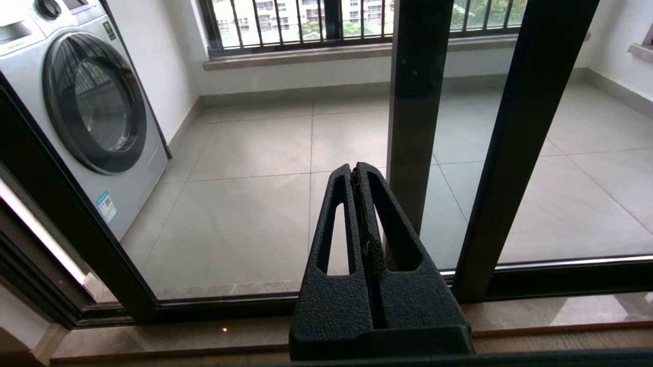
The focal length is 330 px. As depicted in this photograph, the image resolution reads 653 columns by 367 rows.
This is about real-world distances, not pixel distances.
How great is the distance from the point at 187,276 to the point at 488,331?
1.036 metres

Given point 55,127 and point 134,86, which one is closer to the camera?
point 55,127

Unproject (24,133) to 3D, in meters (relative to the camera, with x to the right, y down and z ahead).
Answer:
(-0.565, -0.098, 0.600)

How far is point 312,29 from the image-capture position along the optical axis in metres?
2.183

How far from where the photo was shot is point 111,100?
1.270m

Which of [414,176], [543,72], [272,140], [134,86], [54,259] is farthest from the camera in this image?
[272,140]

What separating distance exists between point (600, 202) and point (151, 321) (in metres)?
1.684

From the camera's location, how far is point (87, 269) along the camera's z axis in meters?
1.116

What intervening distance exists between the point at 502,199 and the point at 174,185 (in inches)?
56.27

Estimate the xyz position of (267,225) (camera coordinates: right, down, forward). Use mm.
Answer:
(-247, 163, 1338)

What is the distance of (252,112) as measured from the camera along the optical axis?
203.0cm

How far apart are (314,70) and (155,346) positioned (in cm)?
170.0

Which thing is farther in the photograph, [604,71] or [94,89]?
[604,71]

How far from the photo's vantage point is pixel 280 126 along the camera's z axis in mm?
1879

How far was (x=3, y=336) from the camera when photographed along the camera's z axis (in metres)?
0.831

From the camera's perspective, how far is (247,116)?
2007 mm

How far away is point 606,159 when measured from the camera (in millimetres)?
1433

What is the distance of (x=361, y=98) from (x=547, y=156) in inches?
41.32

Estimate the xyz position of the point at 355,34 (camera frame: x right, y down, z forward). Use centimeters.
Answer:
(17.8, -99.5, 214.3)

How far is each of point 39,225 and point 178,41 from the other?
58.39 inches

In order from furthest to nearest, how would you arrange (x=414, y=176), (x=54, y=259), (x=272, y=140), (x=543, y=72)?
(x=272, y=140)
(x=54, y=259)
(x=414, y=176)
(x=543, y=72)

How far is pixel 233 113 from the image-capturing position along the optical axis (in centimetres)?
205.3

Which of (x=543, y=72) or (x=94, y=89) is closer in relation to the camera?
(x=543, y=72)
